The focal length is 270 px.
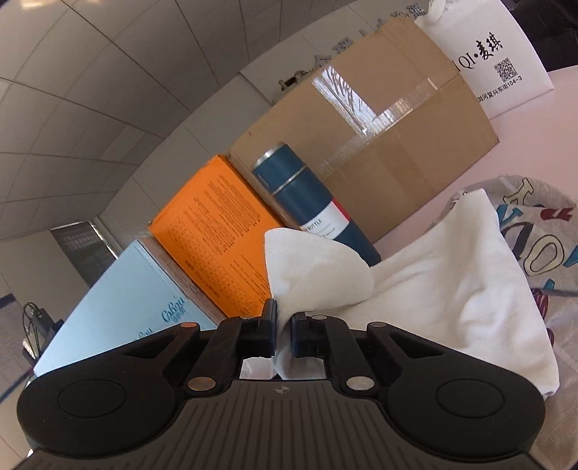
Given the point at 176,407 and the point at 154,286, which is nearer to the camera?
the point at 176,407

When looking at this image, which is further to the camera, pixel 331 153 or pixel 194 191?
pixel 194 191

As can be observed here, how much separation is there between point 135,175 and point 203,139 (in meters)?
1.299

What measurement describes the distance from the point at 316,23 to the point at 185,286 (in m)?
4.735

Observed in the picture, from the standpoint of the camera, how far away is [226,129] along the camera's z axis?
3.844m

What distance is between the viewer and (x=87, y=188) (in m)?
3.029

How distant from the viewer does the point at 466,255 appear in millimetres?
163

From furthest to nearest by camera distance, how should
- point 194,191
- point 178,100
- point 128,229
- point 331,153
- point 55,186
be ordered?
point 128,229
point 178,100
point 55,186
point 194,191
point 331,153

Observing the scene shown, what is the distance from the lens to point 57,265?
102.60 inches

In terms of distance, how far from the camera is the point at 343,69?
355 millimetres

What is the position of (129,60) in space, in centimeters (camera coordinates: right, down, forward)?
(-134.6, -161.1, 174.4)

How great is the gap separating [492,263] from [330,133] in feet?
1.041

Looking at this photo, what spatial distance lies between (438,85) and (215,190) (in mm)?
419

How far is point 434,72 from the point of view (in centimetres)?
32.4

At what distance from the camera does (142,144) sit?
337.2 cm

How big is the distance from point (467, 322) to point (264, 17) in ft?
12.333

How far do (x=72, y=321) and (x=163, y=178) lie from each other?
400.8 cm

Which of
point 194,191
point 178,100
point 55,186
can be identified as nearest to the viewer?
point 194,191

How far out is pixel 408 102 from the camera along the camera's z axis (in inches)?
13.89

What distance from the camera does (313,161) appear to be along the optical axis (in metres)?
0.408

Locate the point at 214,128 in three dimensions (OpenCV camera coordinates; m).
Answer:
(-1.009, -1.720, 3.840)

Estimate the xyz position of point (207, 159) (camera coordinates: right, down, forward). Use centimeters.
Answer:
(-110.7, -123.9, 393.7)

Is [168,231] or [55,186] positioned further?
[55,186]
